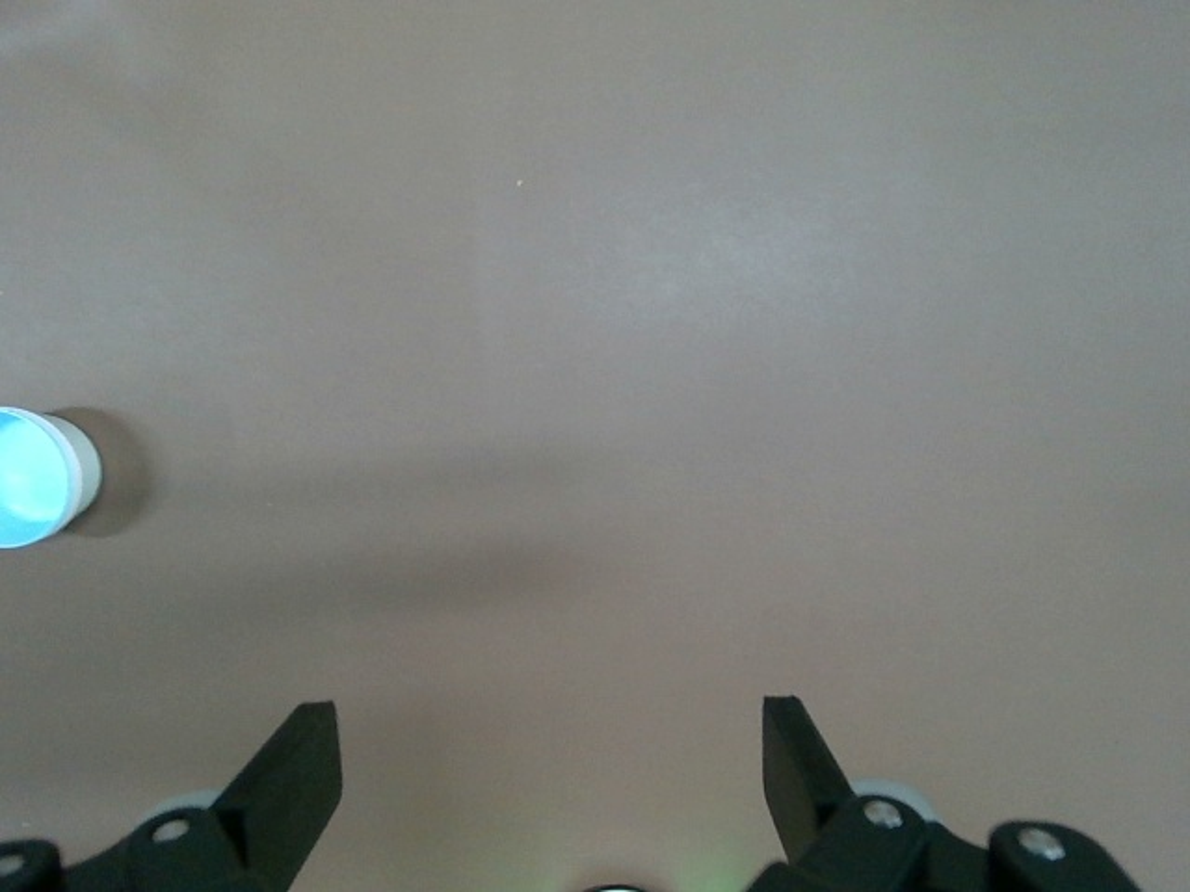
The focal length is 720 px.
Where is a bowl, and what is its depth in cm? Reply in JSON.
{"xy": [39, 480], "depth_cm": 63.5}
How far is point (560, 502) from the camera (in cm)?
66.8
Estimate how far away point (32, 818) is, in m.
0.724
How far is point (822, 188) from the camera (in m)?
0.624
